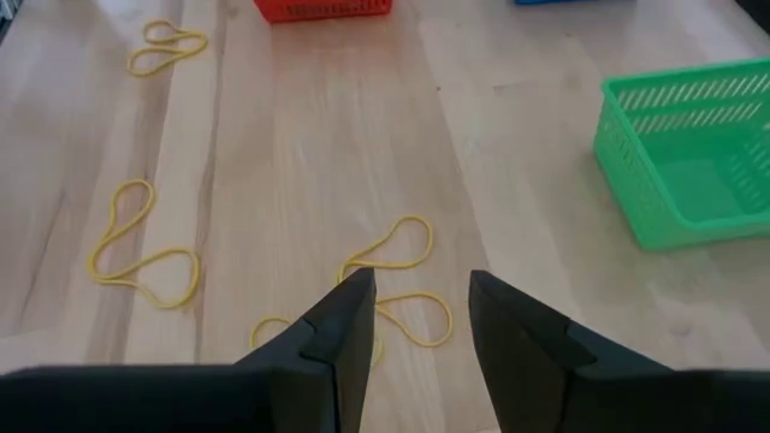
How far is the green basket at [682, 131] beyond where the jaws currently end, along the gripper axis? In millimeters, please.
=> 198 millimeters.
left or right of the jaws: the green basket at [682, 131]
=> Right.
